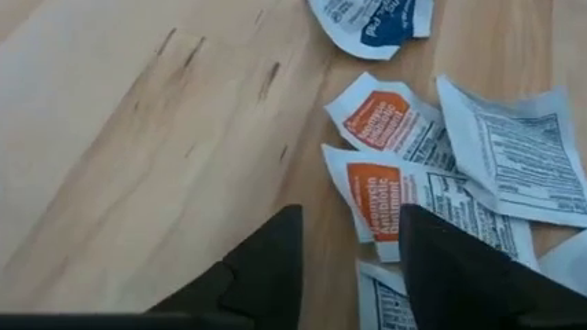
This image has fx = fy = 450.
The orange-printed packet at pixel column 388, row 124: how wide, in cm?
3.7 centimetres
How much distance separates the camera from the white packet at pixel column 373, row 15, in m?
0.157 metres
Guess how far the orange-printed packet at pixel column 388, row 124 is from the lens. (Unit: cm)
13.6 centimetres
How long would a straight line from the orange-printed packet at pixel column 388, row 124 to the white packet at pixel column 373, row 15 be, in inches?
1.8 inches
